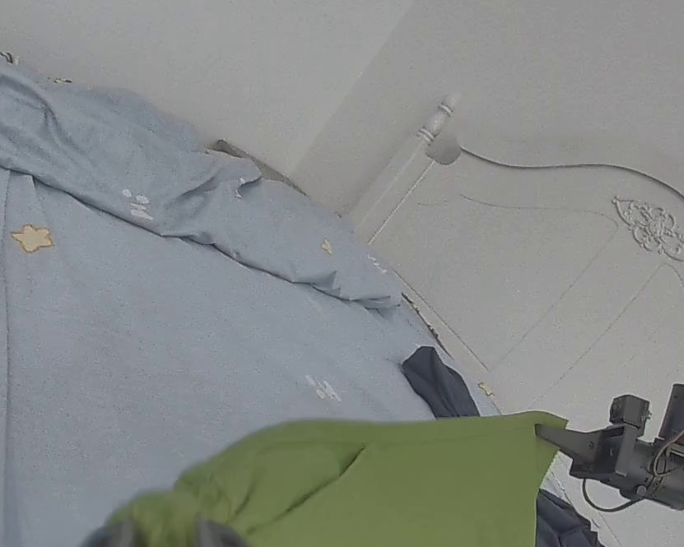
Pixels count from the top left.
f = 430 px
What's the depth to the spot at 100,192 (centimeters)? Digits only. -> 39.6
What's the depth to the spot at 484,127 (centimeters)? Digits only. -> 133.4
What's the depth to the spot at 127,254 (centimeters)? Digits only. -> 35.2
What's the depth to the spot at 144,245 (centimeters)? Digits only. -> 39.2
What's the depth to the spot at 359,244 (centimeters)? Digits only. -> 95.2
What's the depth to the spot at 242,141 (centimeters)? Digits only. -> 164.0
